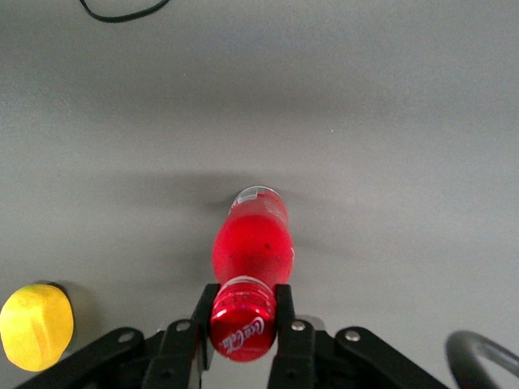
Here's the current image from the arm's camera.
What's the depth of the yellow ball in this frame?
Approximately 276 mm.
